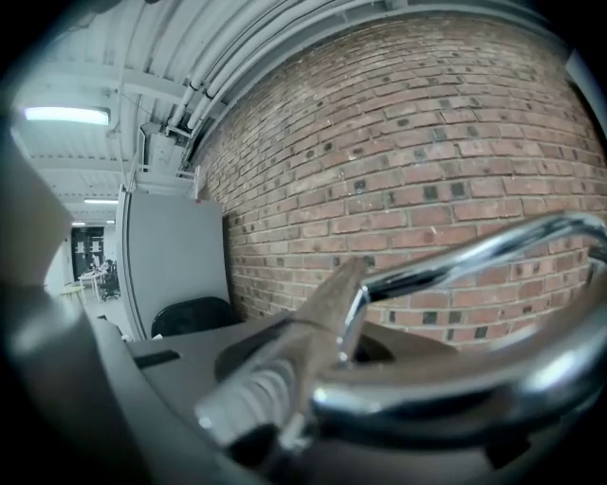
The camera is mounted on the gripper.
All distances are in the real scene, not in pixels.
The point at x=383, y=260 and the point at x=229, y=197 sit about 931 mm from each other.
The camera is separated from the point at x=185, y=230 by 588 mm.
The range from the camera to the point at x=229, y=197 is 853 mm.
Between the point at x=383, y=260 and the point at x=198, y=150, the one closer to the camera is the point at x=383, y=260.
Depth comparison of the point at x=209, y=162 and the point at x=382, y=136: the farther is the point at x=209, y=162.
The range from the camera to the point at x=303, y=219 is 538 mm.
